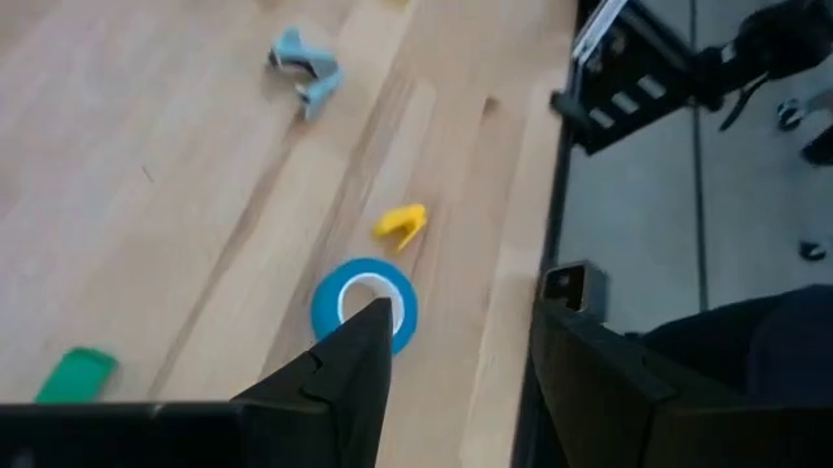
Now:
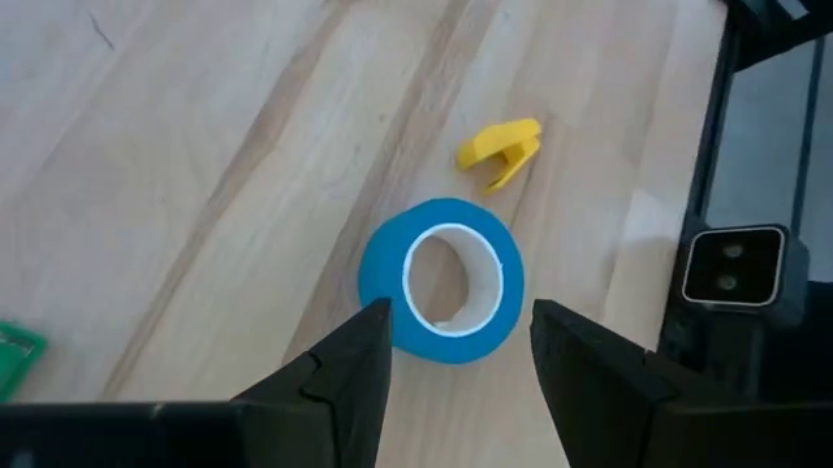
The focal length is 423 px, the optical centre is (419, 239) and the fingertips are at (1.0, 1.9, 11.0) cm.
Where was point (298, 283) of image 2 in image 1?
[271, 317]
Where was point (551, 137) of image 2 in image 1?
[438, 211]
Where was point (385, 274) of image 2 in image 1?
[327, 306]
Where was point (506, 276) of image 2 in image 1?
[406, 307]
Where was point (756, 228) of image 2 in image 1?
[575, 264]
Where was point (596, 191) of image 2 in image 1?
[473, 245]
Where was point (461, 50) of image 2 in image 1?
[372, 161]
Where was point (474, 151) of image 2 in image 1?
[383, 225]
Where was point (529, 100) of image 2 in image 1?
[421, 188]
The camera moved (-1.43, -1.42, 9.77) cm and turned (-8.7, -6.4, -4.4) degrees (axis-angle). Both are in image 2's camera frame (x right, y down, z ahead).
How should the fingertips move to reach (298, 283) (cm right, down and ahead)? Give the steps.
Match in image 1: (271, 317)
Lens distortion: small
With the camera's turn undone = (271, 317) rotated by (8.7, 6.4, 4.4) degrees = (321, 241)
Shift in y = 241 - 283 = -42 px
Pixels from centre = 241 - 239 = 2 px
Depth = (focal length * move down - pixels from centre * move ahead) / shift = (423 * (-1.42) - 2 * 9.77) / (-42) = (-600.66 - 19.54) / (-42) = -620.2 / (-42) = 14.8 cm
Right of the camera = (x - centre x) * depth / focal length = (298 - 419) * 14.8 / 423 = -4.2 cm
Down from the camera = (y - centre y) * depth / focal length = (283 - 239) * 14.8 / 423 = 1.5 cm
From the fingertips = (right, down, depth) - fingertips = (-4.2, 1.5, 14.8) - (1.0, 1.9, 11.0) = (-5.2, -0.4, 3.8) cm
Between the fingers? no
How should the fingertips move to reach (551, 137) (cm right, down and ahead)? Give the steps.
Match in image 1: (438, 211)
Lens distortion: small
With the camera's turn undone = (438, 211) rotated by (8.7, 6.4, 4.4) degrees = (491, 148)
Shift in x = 491 - 551 = -60 px
Pixels from centre = 491 - 419 = 72 px
Depth = (focal length * move right - pixels from centre * move ahead) / shift = (423 * (-1.43) - 72 * 9.77) / (-60) = (-604.89 - 703.44) / (-60) = -1308.33 / (-60) = 21.8 cm
Right of the camera = (x - centre x) * depth / focal length = (551 - 419) * 21.8 / 423 = 6.8 cm
Down from the camera = (y - centre y) * depth / focal length = (137 - 239) * 21.8 / 423 = -5.3 cm
From the fingertips = (right, down, depth) - fingertips = (6.8, -5.3, 21.8) - (1.0, 1.9, 11.0) = (5.8, -7.2, 10.8) cm
Between the fingers? no
